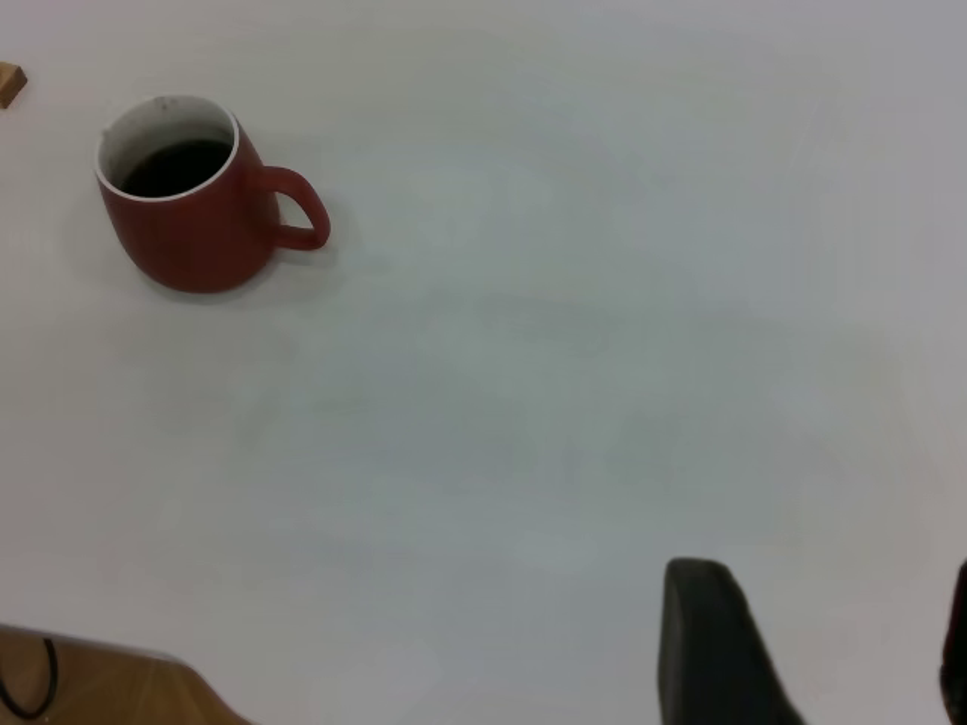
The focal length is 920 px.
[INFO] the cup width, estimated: 9.4 centimetres.
